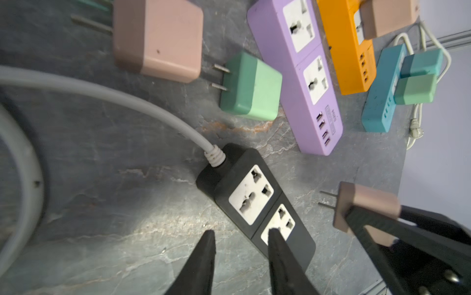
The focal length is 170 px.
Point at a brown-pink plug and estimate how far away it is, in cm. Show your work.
Pixel: (157, 28)
Endpoints: (113, 39), (202, 41)
Span in the image = √((202 − 113)² + (41 − 39)²) = 89 px
True span ≈ 4.6 cm
Distance from the camera = focal length × true span / span in the image = 170 × 4.6 / 89 = 8.8 cm
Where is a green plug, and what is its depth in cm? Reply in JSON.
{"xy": [251, 87], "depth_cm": 12.5}
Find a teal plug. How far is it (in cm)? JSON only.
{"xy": [424, 63], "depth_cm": 28.6}
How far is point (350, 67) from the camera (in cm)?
22.2
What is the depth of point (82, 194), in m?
0.097
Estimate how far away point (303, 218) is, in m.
0.228
